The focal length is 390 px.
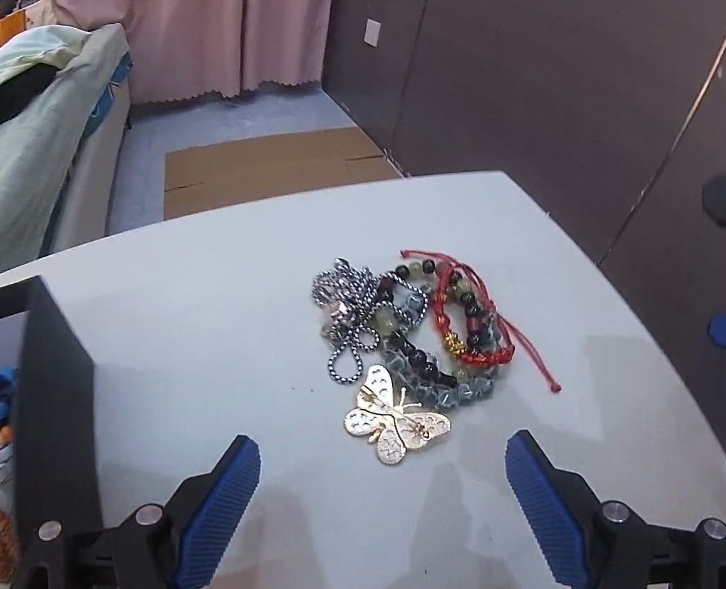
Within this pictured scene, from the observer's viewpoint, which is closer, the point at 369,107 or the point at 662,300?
the point at 662,300

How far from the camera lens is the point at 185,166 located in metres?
1.06

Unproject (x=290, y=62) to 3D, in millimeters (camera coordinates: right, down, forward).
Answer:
(-307, -961, 1360)

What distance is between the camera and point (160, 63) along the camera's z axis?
1.12 meters

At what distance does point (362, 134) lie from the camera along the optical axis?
1.30 m

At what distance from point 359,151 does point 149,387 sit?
1182mm

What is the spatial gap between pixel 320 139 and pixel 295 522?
127.8cm

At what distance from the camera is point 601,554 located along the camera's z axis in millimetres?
55

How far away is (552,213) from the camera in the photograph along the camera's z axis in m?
0.66

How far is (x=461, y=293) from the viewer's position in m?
0.19

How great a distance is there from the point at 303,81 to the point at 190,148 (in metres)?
0.63

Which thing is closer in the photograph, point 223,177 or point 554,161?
point 554,161

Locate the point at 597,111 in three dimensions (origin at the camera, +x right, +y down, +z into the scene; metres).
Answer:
(0.383, -0.319, 0.504)

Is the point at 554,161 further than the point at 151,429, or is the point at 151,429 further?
the point at 554,161

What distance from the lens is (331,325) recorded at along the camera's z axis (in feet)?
0.57

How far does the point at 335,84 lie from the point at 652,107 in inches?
50.99

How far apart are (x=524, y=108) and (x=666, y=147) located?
0.31 meters

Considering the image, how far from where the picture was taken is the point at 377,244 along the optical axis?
22.2 cm

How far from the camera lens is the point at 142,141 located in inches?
46.07

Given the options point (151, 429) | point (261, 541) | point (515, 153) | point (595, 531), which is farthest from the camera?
point (515, 153)

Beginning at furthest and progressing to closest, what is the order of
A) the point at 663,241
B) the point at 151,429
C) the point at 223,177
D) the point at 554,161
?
1. the point at 223,177
2. the point at 554,161
3. the point at 663,241
4. the point at 151,429

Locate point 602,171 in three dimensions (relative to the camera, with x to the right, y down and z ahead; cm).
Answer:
(39.5, -21.7, 53.3)

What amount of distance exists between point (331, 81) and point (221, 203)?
0.87m
